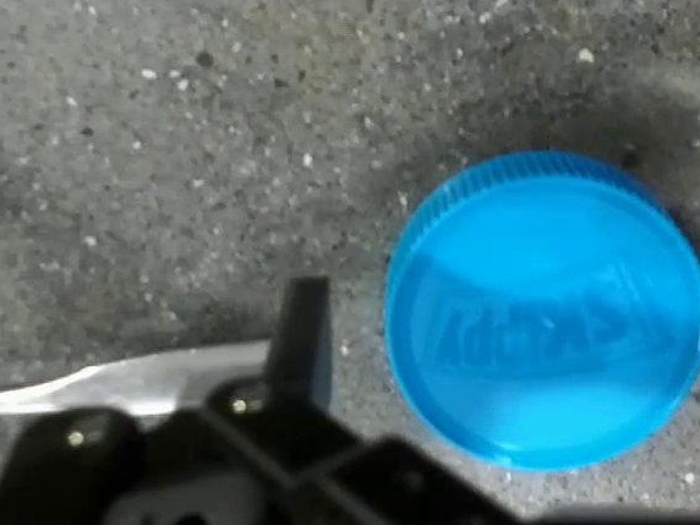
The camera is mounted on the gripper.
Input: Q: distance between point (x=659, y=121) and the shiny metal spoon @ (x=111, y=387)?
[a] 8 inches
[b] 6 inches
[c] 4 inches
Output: b
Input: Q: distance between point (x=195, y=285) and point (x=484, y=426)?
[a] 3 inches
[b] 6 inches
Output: a
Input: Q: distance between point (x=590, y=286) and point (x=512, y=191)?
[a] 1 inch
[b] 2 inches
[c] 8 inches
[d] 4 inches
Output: a
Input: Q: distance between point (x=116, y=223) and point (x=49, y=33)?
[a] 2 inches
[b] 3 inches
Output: a
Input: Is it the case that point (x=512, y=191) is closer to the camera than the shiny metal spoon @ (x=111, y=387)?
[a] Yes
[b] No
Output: a
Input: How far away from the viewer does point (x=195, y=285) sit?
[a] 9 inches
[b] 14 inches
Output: a
